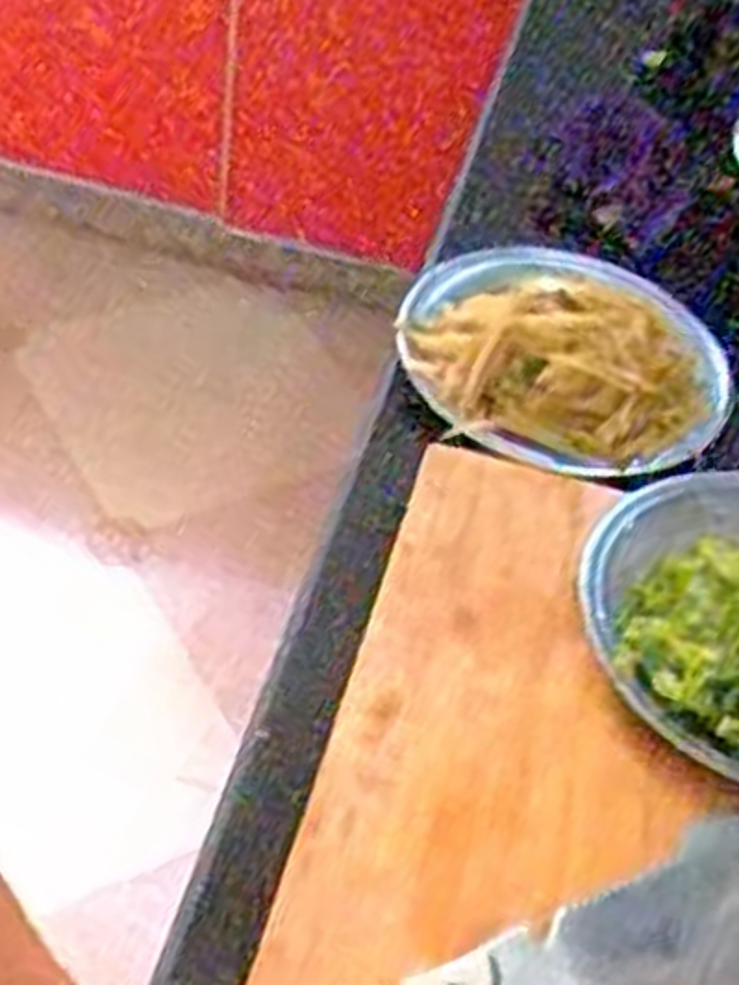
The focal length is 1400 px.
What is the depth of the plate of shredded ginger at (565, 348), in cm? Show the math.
Edge pixels: (397, 309), (730, 410)
Real size ≈ 21.3 cm
Apparent size = √((730 − 397)² + (410 − 309)²) = 348 px
Depth = focal length × real size ÷ apparent size = 1400 × 21.3 ÷ 348 = 85.7 cm
